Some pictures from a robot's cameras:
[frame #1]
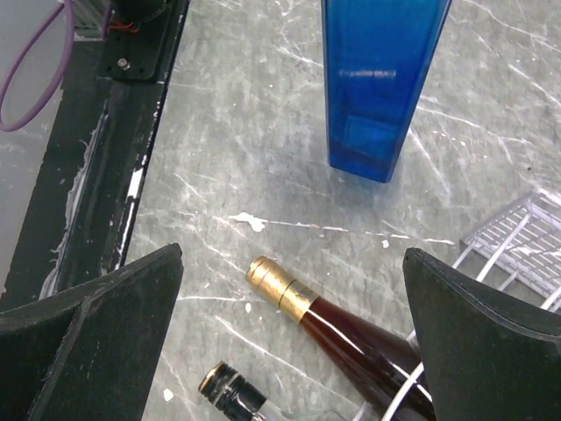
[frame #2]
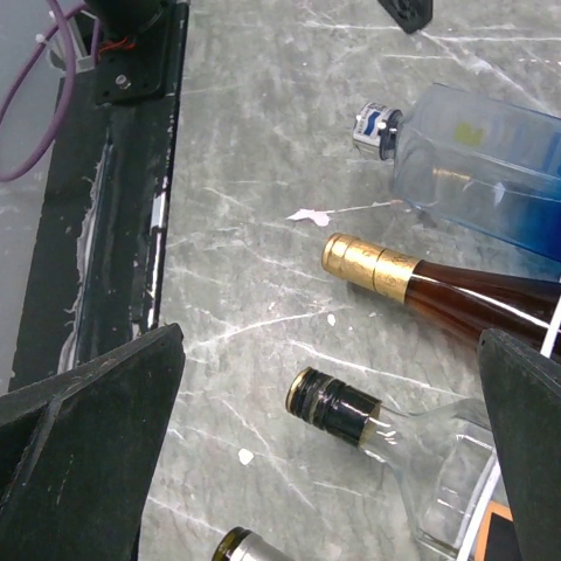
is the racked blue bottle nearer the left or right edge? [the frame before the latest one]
right
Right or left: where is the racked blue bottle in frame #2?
right
